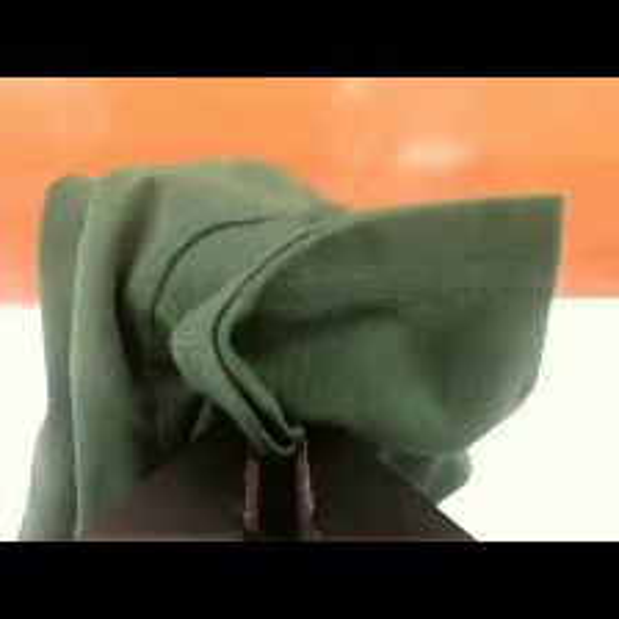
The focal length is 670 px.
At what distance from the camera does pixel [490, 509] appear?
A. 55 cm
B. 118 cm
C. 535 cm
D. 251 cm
A. 55 cm
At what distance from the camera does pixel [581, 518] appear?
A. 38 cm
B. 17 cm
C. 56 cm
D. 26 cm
C. 56 cm
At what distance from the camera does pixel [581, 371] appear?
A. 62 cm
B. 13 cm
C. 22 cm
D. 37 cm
A. 62 cm
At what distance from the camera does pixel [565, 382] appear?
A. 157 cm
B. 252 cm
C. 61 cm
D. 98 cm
C. 61 cm
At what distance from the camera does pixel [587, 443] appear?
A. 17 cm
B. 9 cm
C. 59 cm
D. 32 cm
C. 59 cm
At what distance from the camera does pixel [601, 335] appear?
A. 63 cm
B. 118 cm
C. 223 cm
A. 63 cm
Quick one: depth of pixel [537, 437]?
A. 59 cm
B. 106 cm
A. 59 cm
